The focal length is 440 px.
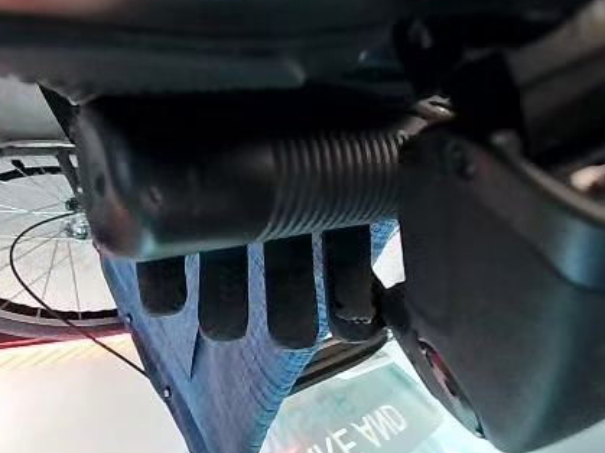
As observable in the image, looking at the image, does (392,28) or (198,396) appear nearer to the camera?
(392,28)

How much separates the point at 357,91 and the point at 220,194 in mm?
26

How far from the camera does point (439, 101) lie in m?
0.063

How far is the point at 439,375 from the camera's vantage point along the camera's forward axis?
0.081m

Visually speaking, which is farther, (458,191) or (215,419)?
(215,419)

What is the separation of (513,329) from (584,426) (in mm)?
18

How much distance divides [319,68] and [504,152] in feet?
0.084

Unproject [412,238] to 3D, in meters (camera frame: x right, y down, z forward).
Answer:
(0.018, 0.002, 0.075)

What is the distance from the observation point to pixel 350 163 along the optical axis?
0.083 m

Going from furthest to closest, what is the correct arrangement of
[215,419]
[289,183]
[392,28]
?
[215,419] → [289,183] → [392,28]

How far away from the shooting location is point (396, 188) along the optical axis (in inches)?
3.30

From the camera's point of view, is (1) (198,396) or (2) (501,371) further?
(1) (198,396)

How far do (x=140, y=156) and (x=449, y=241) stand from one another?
0.048m

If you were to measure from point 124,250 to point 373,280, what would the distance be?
0.297ft

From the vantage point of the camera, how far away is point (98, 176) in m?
0.068

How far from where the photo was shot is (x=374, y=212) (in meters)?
0.089

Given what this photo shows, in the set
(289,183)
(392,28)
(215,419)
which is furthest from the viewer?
(215,419)

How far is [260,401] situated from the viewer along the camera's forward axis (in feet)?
0.734

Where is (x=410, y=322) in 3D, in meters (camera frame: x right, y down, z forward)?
(0.022, 0.019, 0.088)

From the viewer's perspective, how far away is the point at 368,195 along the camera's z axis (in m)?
0.086

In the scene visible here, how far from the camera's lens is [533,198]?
53 mm

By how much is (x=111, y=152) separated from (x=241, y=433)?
0.819ft

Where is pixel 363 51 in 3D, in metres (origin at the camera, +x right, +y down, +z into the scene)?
(0.007, -0.022, 0.058)
